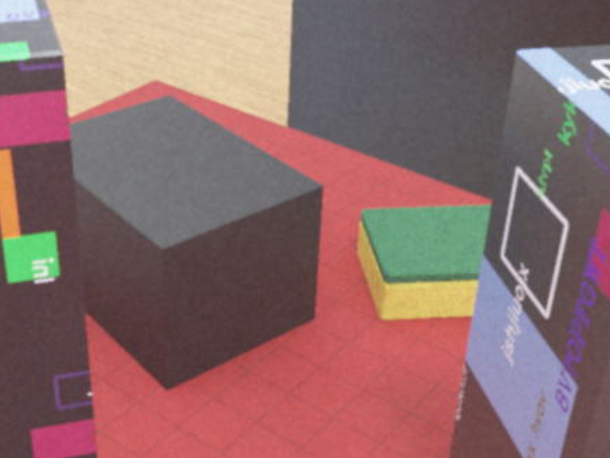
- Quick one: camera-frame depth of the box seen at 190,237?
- 39.7 centimetres
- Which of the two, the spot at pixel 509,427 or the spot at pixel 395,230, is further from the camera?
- The spot at pixel 395,230
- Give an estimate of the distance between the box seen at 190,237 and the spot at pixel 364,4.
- 46.2 centimetres
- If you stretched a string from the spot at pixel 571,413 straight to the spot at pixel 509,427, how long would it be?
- 4.2 centimetres
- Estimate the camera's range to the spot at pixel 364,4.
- 80.7 centimetres
